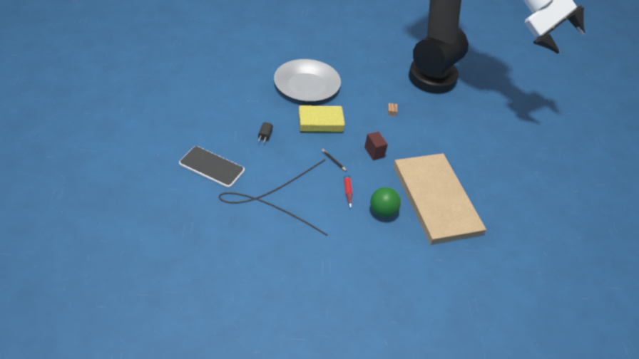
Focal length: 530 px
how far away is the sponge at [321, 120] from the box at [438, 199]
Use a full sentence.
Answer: Measured in 3D, the distance from the box at [438, 199] to the sponge at [321, 120] is 0.4 metres.
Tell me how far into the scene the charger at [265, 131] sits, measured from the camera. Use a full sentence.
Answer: The camera is separated from the charger at [265, 131] by 1.3 metres.
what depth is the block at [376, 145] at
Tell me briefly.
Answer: The scene depth at the block at [376, 145] is 1.2 metres.
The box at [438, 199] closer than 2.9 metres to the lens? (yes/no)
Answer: yes
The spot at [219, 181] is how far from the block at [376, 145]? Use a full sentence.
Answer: A string stretched from the block at [376, 145] to the spot at [219, 181] would measure 0.4 metres.
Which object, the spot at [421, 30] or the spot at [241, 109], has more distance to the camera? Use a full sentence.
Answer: In this photo, of the spot at [421, 30] and the spot at [241, 109], the more distant one is the spot at [421, 30].
